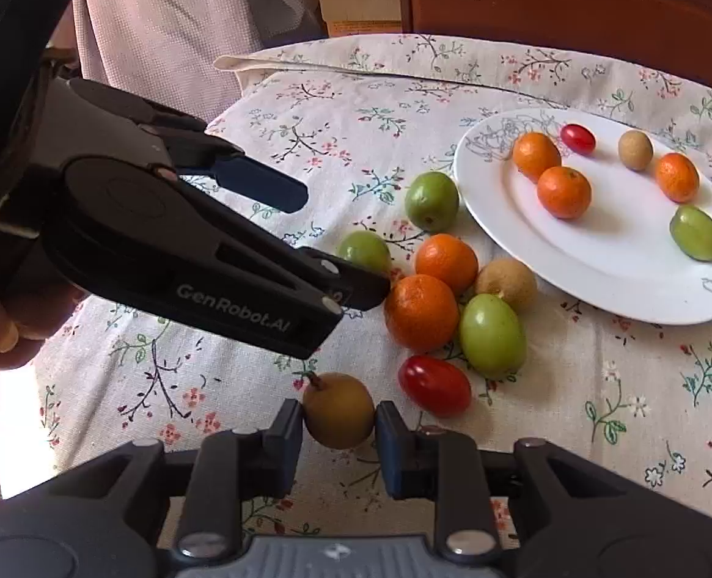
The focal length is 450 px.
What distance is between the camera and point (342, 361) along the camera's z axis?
198mm

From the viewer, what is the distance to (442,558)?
0.178 ft

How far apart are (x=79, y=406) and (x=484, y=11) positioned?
0.441m

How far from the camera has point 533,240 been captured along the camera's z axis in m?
0.221

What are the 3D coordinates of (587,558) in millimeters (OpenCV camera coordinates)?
(32, 36, 48)

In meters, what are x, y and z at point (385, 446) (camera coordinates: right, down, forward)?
(0.008, 0.038, 0.107)

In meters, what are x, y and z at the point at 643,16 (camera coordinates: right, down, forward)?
(0.256, -0.242, 0.288)

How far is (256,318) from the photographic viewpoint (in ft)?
0.388

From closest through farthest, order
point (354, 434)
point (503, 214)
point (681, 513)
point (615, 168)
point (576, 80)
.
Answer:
1. point (681, 513)
2. point (354, 434)
3. point (503, 214)
4. point (615, 168)
5. point (576, 80)

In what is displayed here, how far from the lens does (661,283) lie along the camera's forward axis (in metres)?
0.203

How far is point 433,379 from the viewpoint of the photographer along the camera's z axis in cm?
17.0

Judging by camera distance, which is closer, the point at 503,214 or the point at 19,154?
the point at 19,154

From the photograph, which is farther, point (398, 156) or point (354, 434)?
point (398, 156)

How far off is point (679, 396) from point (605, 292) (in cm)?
6.3

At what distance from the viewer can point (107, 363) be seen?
0.681ft

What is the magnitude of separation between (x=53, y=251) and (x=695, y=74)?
48.1 cm

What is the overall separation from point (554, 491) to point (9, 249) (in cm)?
15.7

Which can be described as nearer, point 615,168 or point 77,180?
point 77,180

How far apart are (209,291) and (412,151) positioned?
22.9 centimetres

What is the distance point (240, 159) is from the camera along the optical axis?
7.61 inches

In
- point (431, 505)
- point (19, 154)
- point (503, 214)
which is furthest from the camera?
point (503, 214)

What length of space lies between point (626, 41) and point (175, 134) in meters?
0.385

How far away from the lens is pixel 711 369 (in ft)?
0.571
